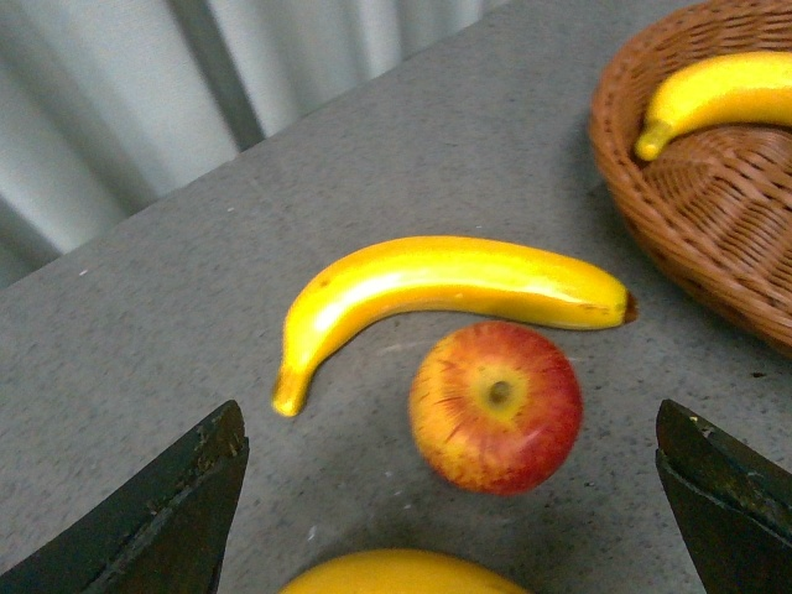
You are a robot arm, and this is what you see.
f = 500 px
(1) Treating the image as a 2D array with row 0 at the bottom, is the apple in a lower-numbered row than the yellow banana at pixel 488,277? Format: JSON
Solution: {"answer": "yes"}
(2) Facing the same way as the lens, would the wicker basket at pixel 705,209 be off to your right or left? Format: JSON
Solution: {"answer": "right"}
